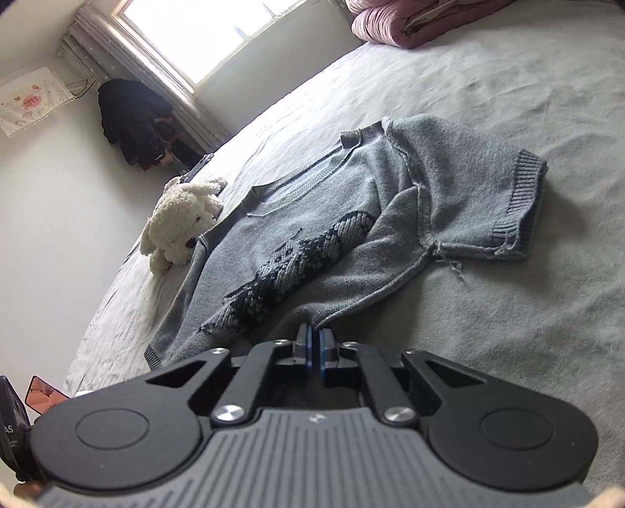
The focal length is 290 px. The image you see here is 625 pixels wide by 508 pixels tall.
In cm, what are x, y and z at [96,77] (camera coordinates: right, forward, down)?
(-212.6, 179.4, -177.0)

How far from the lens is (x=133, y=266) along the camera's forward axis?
3.281ft

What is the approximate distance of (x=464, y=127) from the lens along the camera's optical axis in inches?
8.21

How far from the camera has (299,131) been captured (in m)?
0.601

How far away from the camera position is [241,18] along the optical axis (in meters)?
1.824

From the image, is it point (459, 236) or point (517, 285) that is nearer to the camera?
point (517, 285)

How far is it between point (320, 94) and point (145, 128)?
1966 millimetres

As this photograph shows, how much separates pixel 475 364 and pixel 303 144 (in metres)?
0.484

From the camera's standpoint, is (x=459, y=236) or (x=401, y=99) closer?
(x=459, y=236)

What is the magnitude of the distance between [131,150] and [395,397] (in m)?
2.716

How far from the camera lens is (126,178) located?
81.99 inches

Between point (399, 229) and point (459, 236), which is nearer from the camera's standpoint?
point (459, 236)

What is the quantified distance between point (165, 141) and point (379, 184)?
2579 millimetres

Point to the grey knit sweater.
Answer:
(332, 219)

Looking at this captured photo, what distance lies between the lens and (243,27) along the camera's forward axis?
6.174 feet

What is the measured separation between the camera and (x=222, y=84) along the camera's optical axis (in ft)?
7.045

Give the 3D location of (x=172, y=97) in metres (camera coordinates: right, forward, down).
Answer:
(-1.248, 2.047, -1.421)

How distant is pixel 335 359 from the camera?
0.338ft
